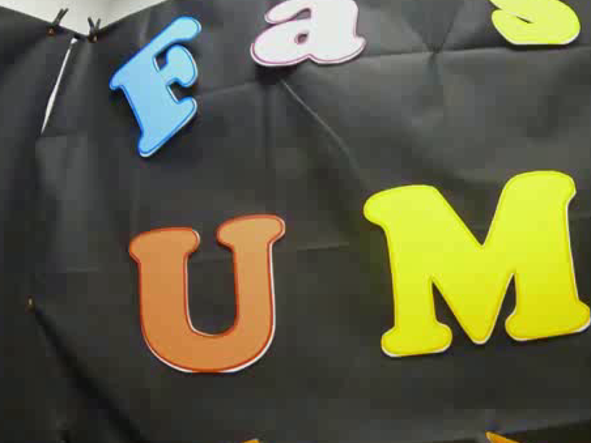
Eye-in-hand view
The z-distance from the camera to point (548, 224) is 0.624 metres.
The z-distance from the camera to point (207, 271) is 0.854 metres.
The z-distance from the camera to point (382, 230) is 0.732 metres.
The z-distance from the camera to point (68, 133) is 1.124 metres.
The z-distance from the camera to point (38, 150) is 1.157 metres.
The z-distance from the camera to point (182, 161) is 0.940 metres.
